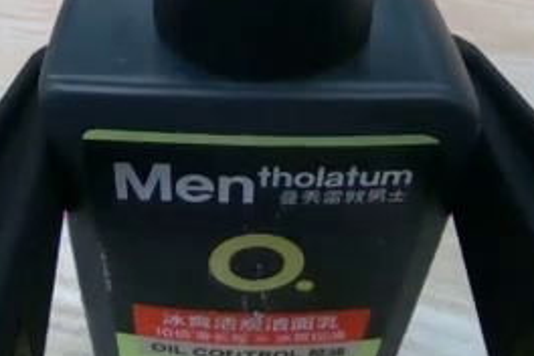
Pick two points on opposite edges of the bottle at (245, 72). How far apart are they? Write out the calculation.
Physical span ≈ 6.1 cm
Edges: (54, 29), (479, 125)
Span in the image = √((479 − 54)² + (125 − 29)²) = 436 px
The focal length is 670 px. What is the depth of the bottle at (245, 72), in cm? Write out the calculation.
Distance from the camera = focal length × physical span / span in the image = 670 × 6.1 / 436 = 9.4 cm
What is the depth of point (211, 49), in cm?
8.7
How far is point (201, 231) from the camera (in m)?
0.099
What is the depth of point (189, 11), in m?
0.086
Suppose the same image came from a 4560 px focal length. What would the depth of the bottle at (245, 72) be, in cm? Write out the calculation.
Distance from the camera = focal length × physical span / span in the image = 4560 × 6.1 / 436 = 63.8 cm
